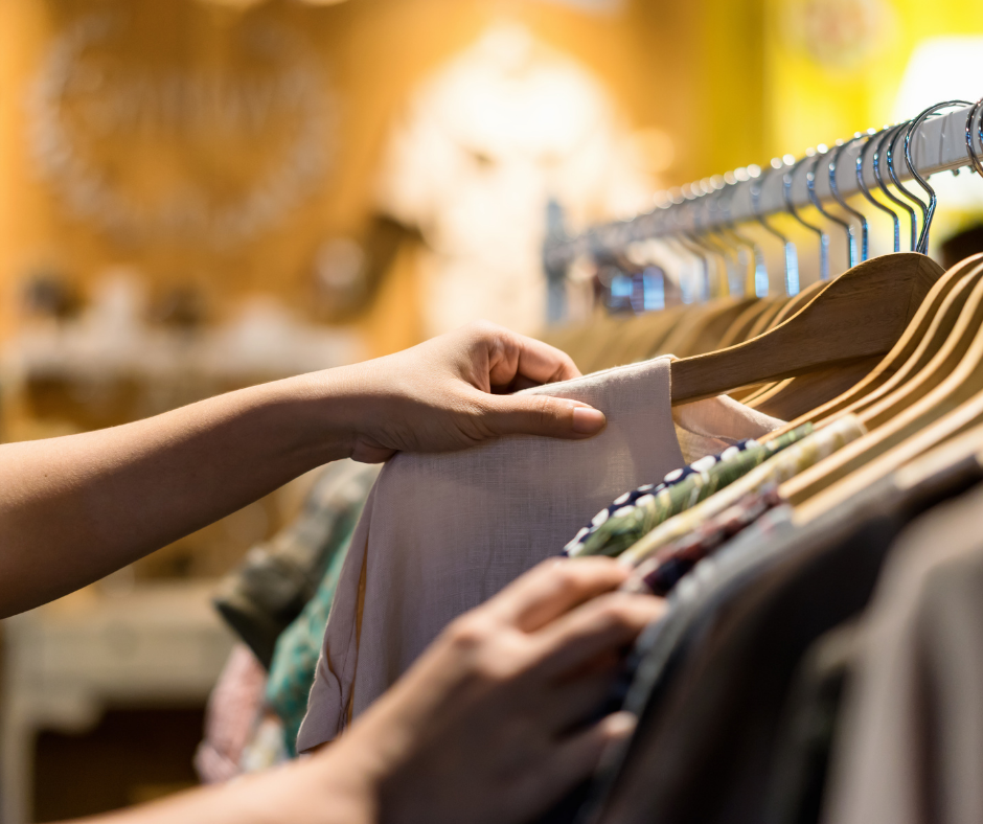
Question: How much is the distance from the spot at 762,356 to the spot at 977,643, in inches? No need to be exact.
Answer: 9in

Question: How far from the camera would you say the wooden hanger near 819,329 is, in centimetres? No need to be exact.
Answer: 64cm

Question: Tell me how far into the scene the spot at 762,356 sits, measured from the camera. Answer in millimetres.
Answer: 639mm

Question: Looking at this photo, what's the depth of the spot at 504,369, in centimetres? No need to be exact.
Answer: 70cm

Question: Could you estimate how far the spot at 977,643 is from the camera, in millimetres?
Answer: 442mm

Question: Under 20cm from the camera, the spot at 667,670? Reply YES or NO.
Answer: NO

